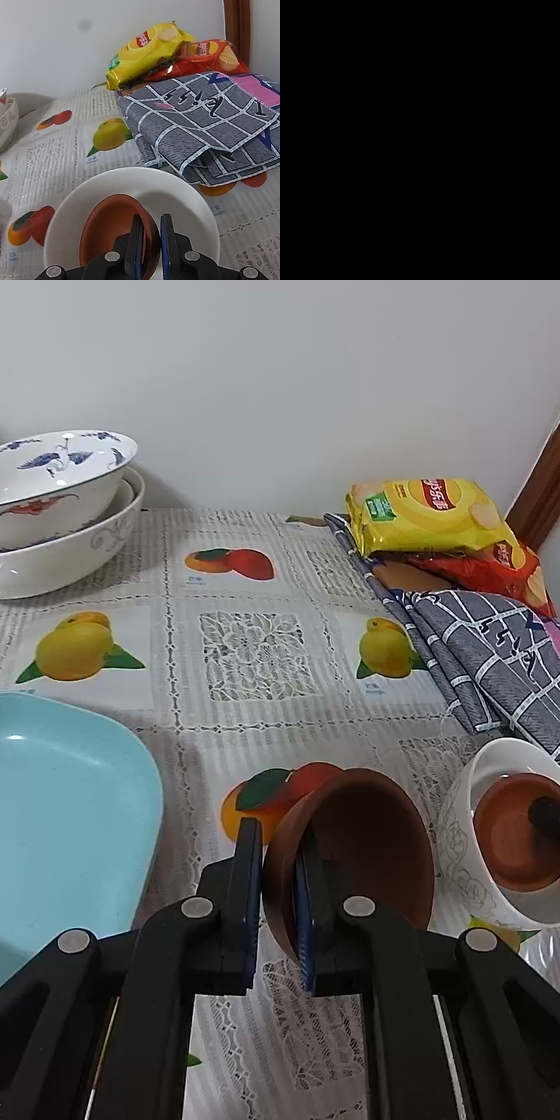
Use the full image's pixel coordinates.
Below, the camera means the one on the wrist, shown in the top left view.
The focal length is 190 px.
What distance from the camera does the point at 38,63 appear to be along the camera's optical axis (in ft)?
1.330

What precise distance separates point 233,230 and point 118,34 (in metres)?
0.463

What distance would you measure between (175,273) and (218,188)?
5.39 inches

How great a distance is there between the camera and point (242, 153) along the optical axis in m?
0.185

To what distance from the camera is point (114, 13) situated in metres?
0.383

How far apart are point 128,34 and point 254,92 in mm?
331

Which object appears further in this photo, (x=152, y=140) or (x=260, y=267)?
(x=152, y=140)

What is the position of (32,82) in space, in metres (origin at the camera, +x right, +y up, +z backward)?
(-0.283, 0.162, -0.428)

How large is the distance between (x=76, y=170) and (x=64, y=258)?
143 millimetres

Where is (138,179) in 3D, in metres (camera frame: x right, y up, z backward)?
(-0.001, -0.031, -0.148)

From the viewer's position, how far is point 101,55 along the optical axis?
44.1 centimetres

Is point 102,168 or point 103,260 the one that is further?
point 102,168

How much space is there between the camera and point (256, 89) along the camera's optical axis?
24.3 centimetres

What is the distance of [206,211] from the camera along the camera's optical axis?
4.35 inches

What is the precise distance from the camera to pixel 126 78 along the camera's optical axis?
1.159 feet

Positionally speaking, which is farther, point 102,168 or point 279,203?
point 102,168

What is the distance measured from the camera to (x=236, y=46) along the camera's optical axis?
17.74 inches
